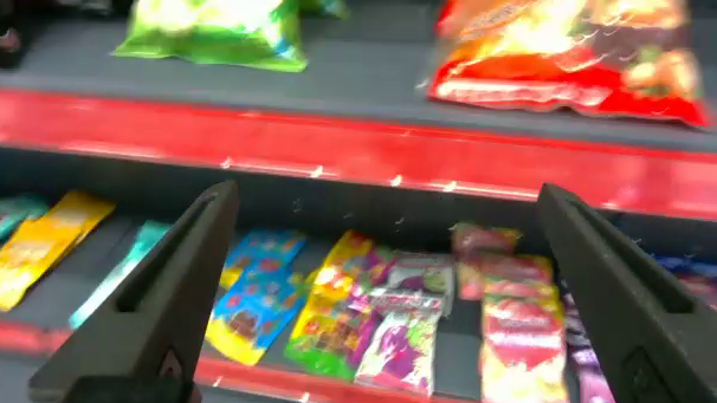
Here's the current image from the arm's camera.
how much deeper in the frame is the surface at (23, 325) than the surface at (641, 149)
In m, please. Leave out the unit.
0.326

Not the pixel distance, the real one: how far is the surface at (282, 275) from the surface at (23, 325)? In m, please. Leave out the unit.
0.370

Let me know the depth of the surface at (96, 356). In m, please. Leave out the unit.
0.068

Find the depth of the surface at (103, 92). In m, please. Leave out the unit.
0.279

